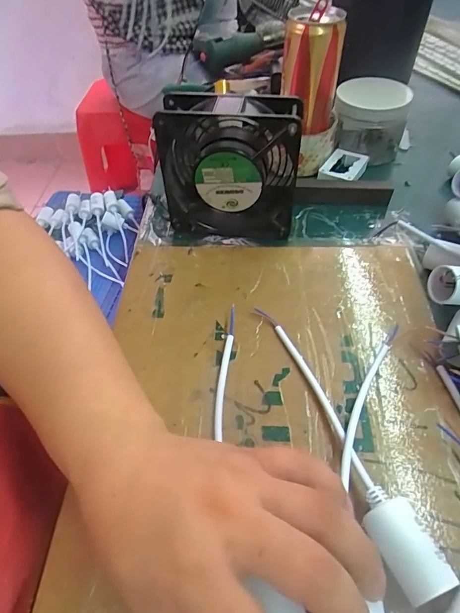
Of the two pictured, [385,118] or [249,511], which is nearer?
[249,511]

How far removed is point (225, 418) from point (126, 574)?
0.388 ft

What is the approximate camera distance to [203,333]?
318 millimetres

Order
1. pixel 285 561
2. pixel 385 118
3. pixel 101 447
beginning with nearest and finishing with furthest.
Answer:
1. pixel 285 561
2. pixel 101 447
3. pixel 385 118

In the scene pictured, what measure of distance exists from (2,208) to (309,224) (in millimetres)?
273

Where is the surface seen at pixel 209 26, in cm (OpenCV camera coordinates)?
(-4.2, -59.2, 83.3)

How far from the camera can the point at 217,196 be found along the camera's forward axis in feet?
1.190

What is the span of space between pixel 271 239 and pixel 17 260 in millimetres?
228

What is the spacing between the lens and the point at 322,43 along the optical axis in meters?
0.372

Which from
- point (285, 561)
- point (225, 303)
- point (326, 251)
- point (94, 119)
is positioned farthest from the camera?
point (94, 119)

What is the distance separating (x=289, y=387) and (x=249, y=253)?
0.148 m

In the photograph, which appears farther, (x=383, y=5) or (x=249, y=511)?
(x=383, y=5)

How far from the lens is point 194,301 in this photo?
0.342 metres

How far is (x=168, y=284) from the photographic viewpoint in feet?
1.163

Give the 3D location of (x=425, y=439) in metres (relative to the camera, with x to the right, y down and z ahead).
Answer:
(0.127, 0.086, 0.256)

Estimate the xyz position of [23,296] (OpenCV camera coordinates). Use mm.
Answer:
(-130, -6, 248)

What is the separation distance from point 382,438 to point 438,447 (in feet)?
0.112

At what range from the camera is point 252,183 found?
0.345 metres

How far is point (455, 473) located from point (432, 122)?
1.535ft

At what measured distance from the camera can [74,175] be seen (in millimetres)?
1862

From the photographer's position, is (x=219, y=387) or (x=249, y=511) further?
(x=219, y=387)

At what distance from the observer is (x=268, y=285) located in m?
0.348

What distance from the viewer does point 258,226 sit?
0.391 m
